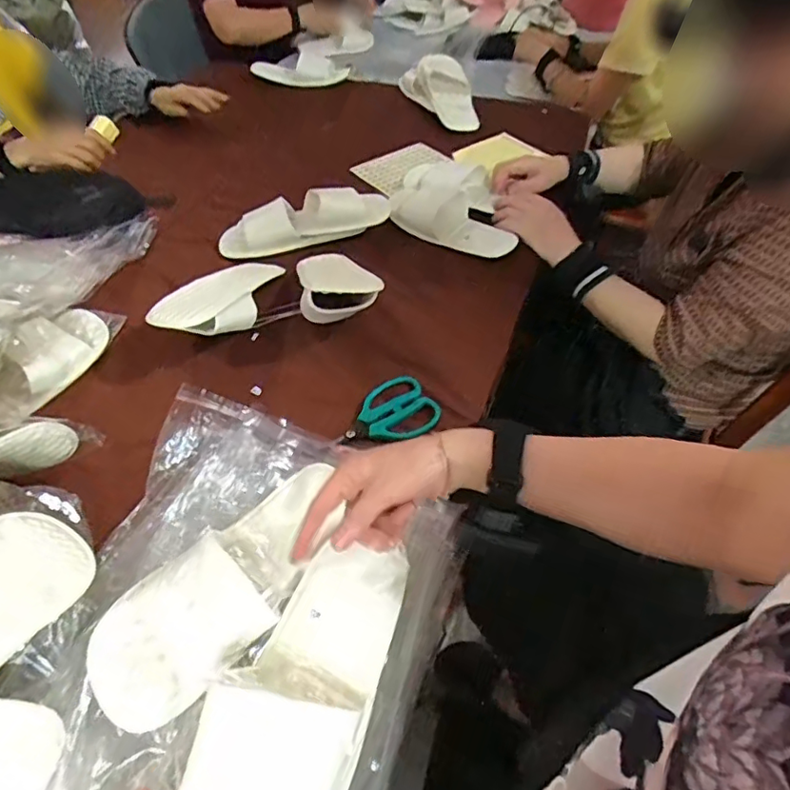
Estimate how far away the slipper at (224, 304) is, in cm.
72.2
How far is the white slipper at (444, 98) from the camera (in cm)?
118.4
